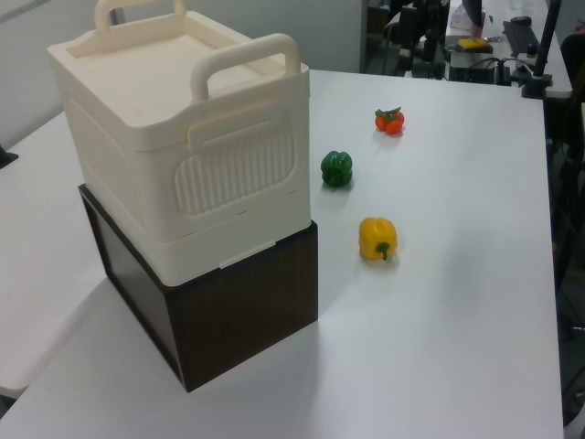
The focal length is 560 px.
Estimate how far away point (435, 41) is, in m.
1.015
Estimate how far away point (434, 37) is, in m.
1.010
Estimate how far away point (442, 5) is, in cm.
99.0
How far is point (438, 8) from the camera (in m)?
0.964
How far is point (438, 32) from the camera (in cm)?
98.9
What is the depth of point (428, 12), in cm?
93.7
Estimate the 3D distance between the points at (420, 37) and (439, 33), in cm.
8.4
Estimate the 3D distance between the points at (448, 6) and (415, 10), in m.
0.125
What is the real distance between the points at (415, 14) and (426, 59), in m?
0.147
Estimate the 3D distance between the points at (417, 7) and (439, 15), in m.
0.054
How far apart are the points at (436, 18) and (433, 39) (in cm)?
5.6
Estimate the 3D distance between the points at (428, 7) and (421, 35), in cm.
4.5
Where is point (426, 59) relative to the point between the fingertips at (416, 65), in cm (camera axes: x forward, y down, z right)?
3.1, -1.9, 2.5
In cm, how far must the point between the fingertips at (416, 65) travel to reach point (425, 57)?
4.5
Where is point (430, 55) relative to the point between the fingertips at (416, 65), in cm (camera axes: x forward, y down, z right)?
2.3, -2.5, 3.0
